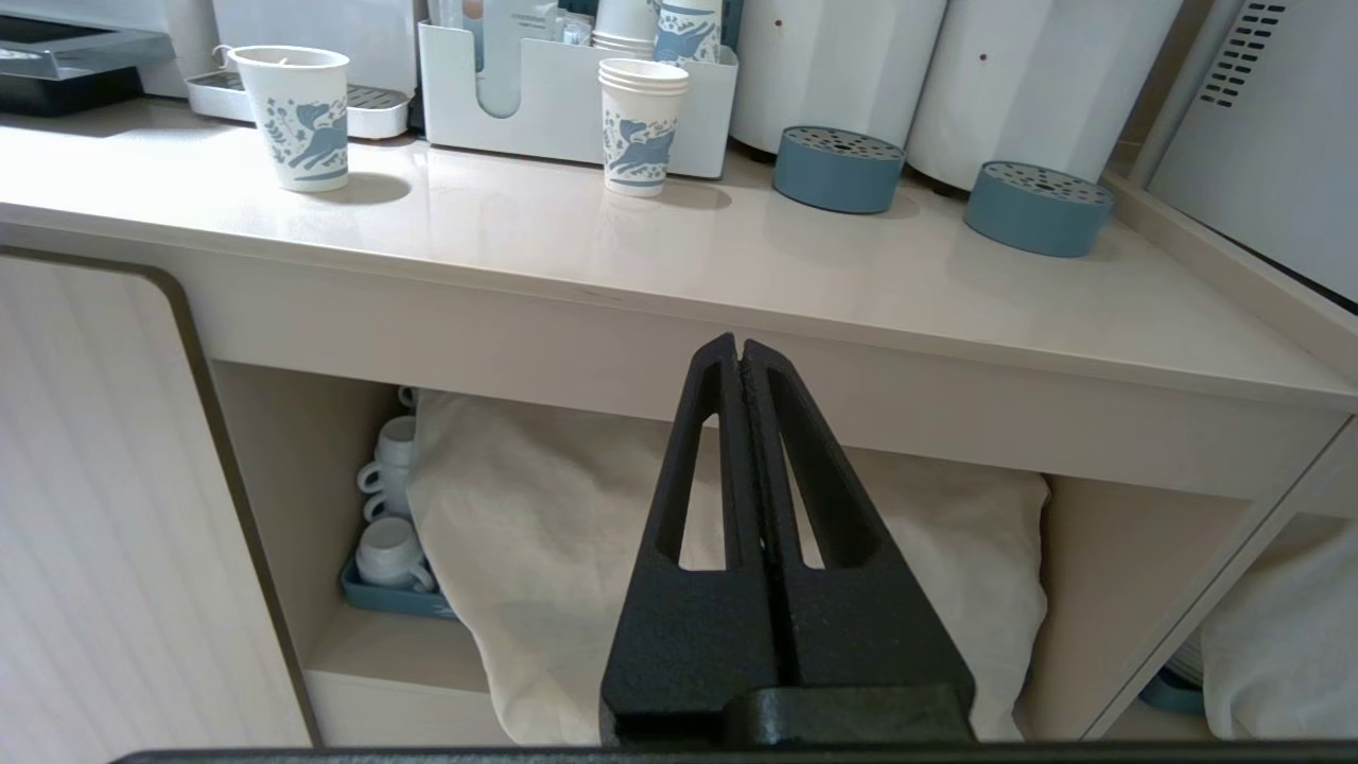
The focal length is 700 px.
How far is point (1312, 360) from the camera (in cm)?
50.1
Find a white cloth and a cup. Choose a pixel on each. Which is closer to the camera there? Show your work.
White cloth: pixel (535, 473), depth ≈ 75.7 cm
Cup: pixel (294, 77), depth ≈ 47.2 cm
Compare the depths: 47.2 < 75.7
Closer: cup
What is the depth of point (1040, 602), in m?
0.764
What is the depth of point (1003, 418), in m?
0.499
